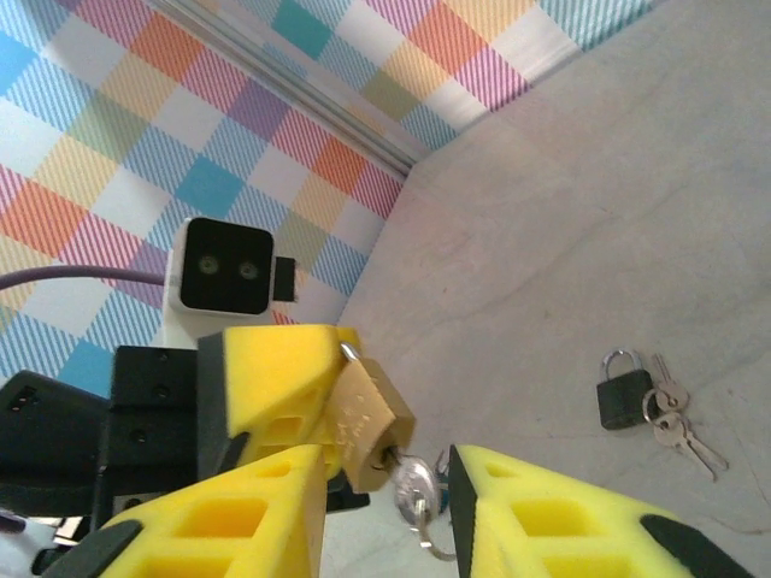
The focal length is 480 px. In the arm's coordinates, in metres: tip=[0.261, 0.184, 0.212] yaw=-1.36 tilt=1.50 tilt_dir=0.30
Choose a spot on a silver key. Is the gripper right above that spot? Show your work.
Silver key: at (415, 487)
Where the gripper would land: (436, 492)
Gap right in the picture ≈ -0.007 m
Gap up in the picture ≈ 0.005 m
Picture right, in the arm's axes = (cos(yaw), sin(yaw)) = (cos(-1.36), sin(-1.36)) = (0.209, -0.978)
Picture up, in the arm's axes = (-sin(yaw), cos(yaw)) = (0.978, 0.209)
Move = gap right * picture right + gap up * picture up = -0.007 * (0.209, -0.978) + 0.005 * (0.978, 0.209) = (0.003, 0.008) m
Goal = tip + move = (0.261, 0.184) + (0.003, 0.008) = (0.264, 0.192) m
Distance to move = sqrt(0.003^2 + 0.008^2) = 0.009 m
Lined up (within 0.02 m)? 0.009 < 0.02, so yes
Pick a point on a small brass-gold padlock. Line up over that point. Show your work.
Small brass-gold padlock: at (366, 416)
Where the gripper would land: (436, 492)
Gap right in the picture ≈ -0.009 m
Gap up in the picture ≈ 0.020 m
Picture right, in the arm's axes = (cos(yaw), sin(yaw)) = (cos(-1.36), sin(-1.36)) = (0.209, -0.978)
Picture up, in the arm's axes = (-sin(yaw), cos(yaw)) = (0.978, 0.209)
Move = gap right * picture right + gap up * picture up = -0.009 * (0.209, -0.978) + 0.020 * (0.978, 0.209) = (0.018, 0.013) m
Goal = tip + move = (0.261, 0.184) + (0.018, 0.013) = (0.279, 0.197) m
Distance to move = sqrt(0.018^2 + 0.013^2) = 0.022 m
Lined up to begin with (within 0.02 m)? 0.022 >= 0.02, so no
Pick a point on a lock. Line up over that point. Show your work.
Lock: at (623, 403)
Where the gripper would land: (436, 492)
Gap right in the picture ≈ -0.014 m (as if seen from straight overhead; perspective puts the point's pixel right of the landing spot)
Gap up in the picture ≈ 0.134 m
Picture right, in the arm's axes = (cos(yaw), sin(yaw)) = (cos(-1.36), sin(-1.36)) = (0.209, -0.978)
Picture up, in the arm's axes = (-sin(yaw), cos(yaw)) = (0.978, 0.209)
Move = gap right * picture right + gap up * picture up = -0.014 * (0.209, -0.978) + 0.134 * (0.978, 0.209) = (0.128, 0.042) m
Goal = tip + move = (0.261, 0.184) + (0.128, 0.042) = (0.389, 0.226) m
Distance to move = sqrt(0.128^2 + 0.042^2) = 0.135 m
Lined up to begin with (within 0.02 m)? 0.135 >= 0.02, so no
